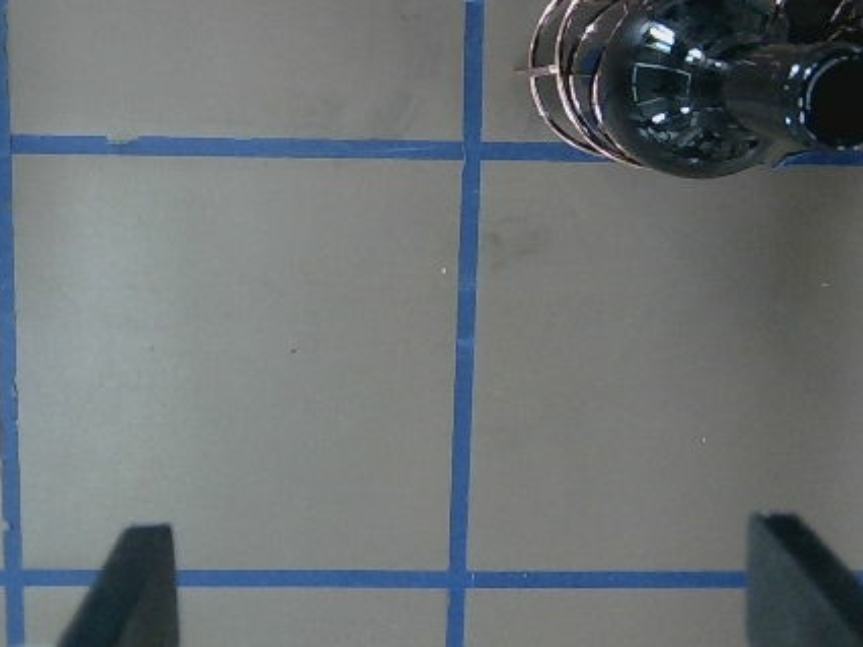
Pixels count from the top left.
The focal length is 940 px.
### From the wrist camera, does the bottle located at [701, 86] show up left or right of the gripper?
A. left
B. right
B. right

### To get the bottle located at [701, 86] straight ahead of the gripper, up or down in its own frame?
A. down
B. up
B. up

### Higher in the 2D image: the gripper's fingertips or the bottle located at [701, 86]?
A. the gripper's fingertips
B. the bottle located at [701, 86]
B. the bottle located at [701, 86]

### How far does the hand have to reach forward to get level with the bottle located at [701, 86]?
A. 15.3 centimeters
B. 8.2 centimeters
A. 15.3 centimeters

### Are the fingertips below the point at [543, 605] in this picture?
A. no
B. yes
A. no

